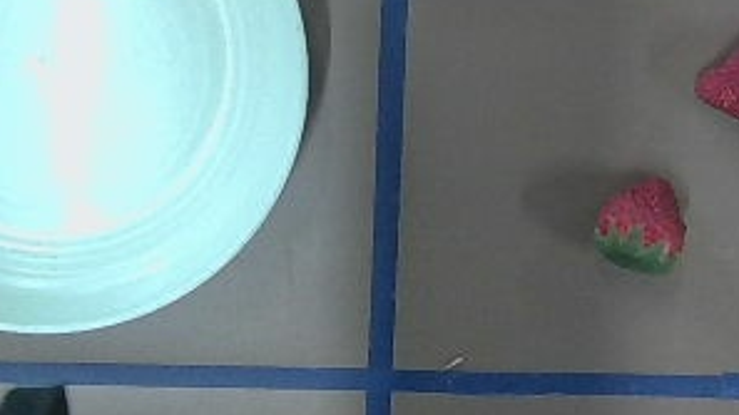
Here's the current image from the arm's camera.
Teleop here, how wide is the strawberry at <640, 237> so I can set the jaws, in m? 0.031 metres.
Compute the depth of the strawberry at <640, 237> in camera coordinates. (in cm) 42.5 centimetres.
